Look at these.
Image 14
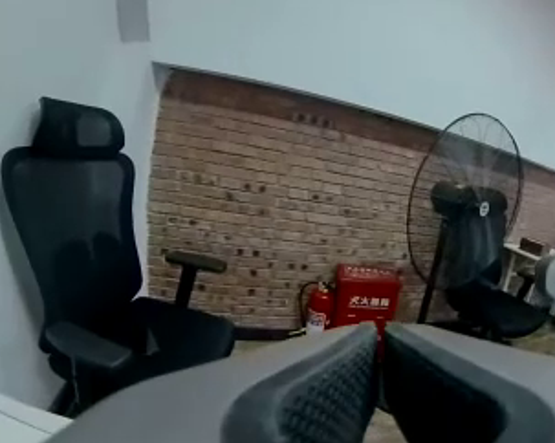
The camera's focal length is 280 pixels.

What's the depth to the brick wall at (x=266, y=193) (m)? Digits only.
1.47

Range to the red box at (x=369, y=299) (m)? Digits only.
1.40

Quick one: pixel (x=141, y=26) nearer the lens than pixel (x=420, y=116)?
Yes

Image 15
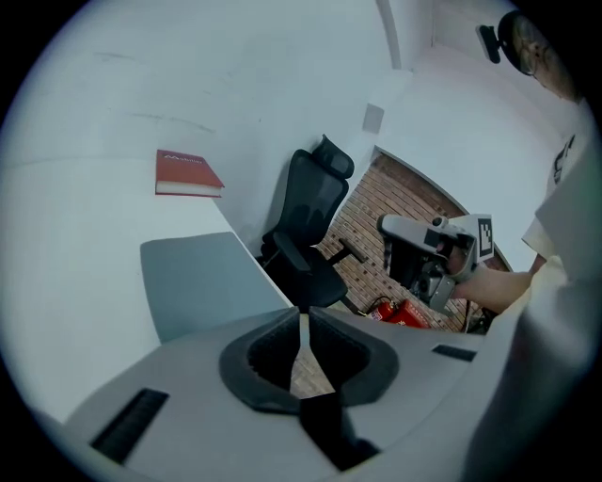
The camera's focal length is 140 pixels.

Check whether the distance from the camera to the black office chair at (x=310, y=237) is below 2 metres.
Yes

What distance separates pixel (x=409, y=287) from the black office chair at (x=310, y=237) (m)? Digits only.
0.83

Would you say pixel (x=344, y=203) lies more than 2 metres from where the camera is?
No

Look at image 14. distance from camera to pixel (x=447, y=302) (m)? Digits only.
1.54

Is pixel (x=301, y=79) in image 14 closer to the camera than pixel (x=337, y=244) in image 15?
Yes

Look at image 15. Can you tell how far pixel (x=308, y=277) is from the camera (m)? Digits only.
0.82

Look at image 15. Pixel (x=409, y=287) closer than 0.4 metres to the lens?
Yes

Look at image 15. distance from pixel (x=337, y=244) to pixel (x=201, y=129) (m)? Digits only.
1.36

